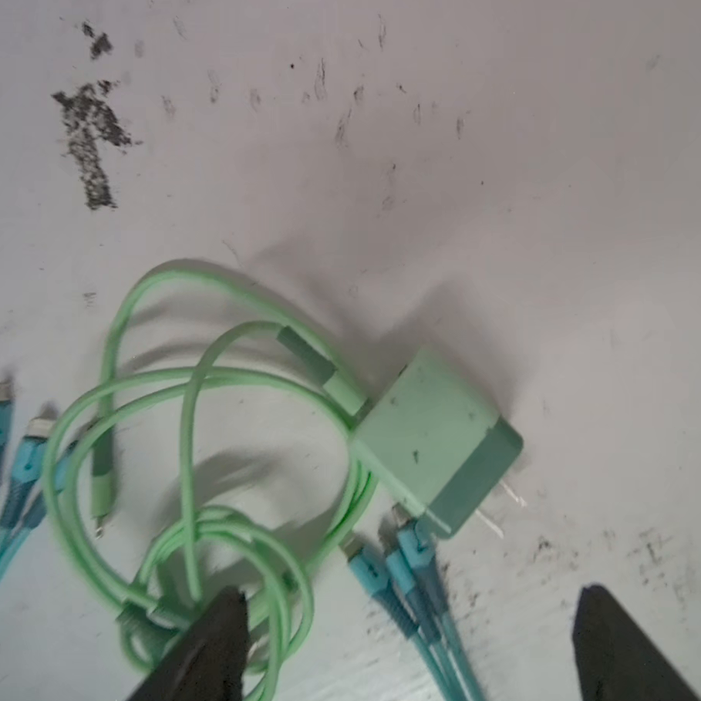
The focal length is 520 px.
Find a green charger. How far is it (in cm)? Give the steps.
Pixel: (435, 440)
Opposite edges: (380, 397), (490, 491)
Span in the image = sqrt((490 - 380)**2 + (491 - 397)**2) = 145 px
True span ~ 4.5 cm
Depth = focal length * true span / span in the image = 520 * 4.5 / 145 = 16.1 cm
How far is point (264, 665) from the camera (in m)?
0.180
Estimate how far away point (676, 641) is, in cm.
18.7
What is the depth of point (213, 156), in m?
0.197
